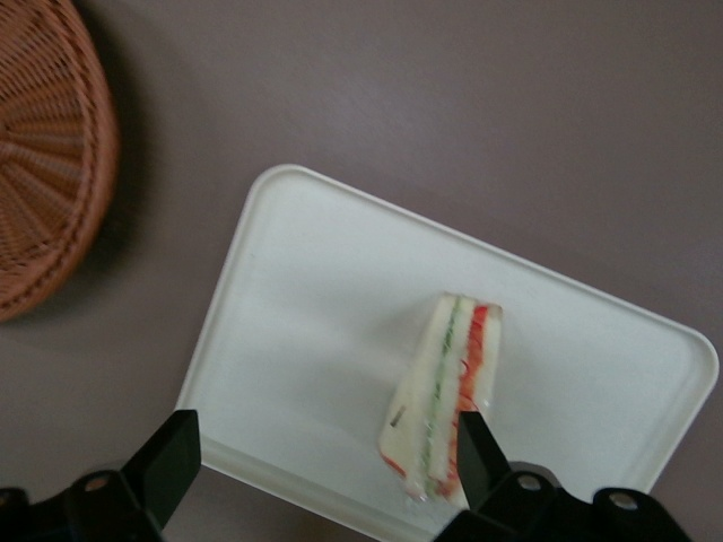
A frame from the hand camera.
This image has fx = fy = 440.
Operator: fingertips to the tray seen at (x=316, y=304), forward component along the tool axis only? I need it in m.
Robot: 0.191 m from the fingertips.
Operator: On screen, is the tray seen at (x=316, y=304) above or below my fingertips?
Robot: The tray seen at (x=316, y=304) appears above the fingertips in the frame.
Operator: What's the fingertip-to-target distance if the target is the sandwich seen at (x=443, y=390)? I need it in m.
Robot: 0.144 m, roughly.
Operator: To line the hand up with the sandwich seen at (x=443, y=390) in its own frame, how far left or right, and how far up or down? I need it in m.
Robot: Move 0.065 m right and 0.043 m down.
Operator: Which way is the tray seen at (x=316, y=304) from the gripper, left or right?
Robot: Pretty sure it's left.
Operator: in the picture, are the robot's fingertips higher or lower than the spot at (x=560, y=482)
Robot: The robot's fingertips are higher in the picture.
